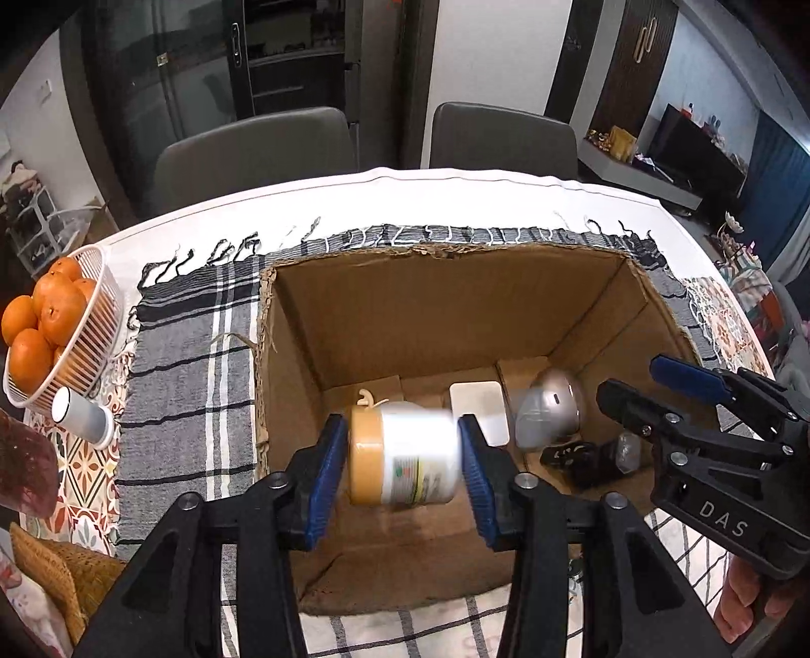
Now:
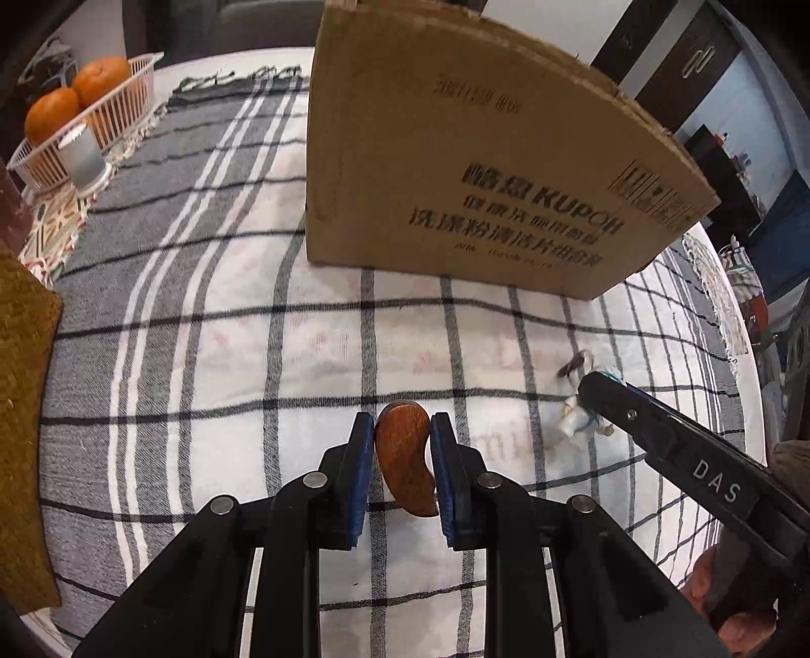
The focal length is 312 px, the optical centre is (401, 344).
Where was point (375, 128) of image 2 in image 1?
[369, 582]
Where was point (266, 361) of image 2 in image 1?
[332, 626]
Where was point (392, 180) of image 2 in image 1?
[393, 569]
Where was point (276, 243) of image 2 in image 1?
hidden
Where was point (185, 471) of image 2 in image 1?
out of view
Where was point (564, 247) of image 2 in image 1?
hidden
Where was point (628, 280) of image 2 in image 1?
hidden
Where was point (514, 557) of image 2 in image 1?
on the gripper
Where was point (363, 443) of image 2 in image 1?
on the gripper
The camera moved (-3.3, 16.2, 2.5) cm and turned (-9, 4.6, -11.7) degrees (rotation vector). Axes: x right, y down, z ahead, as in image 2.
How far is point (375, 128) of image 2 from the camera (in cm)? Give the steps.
Match in image 1: (369, 582)
Lens distortion: too large to triangulate
Depth by eye ≈ 9.6 cm
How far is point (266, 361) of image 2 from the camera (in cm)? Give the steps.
Match in image 1: (332, 626)
Lens distortion: too large to triangulate
Depth by eye ≈ 15.8 cm
